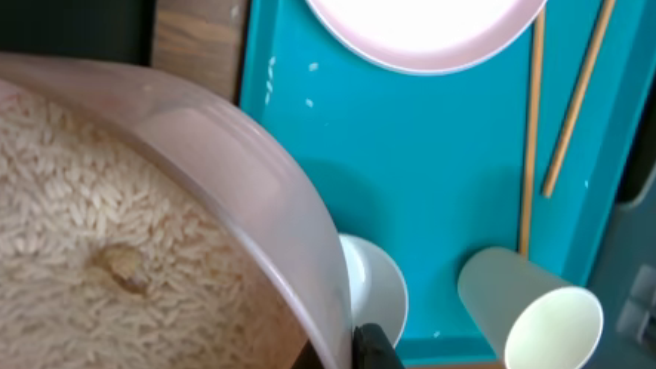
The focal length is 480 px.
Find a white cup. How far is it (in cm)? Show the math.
Pixel: (504, 291)
Opposite edges: (502, 360), (547, 272)
Apparent size = sqrt((547 - 502)^2 + (360 - 272)^2) = 99 px
Actual size ≈ 6.7 cm
Depth = focal length * actual size / apparent size = 480 * 6.7 / 99 = 32.5 cm
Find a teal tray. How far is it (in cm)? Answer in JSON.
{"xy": [402, 141], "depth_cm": 33.5}
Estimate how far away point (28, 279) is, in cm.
12.7
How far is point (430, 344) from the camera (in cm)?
39.3
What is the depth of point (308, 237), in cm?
9.4
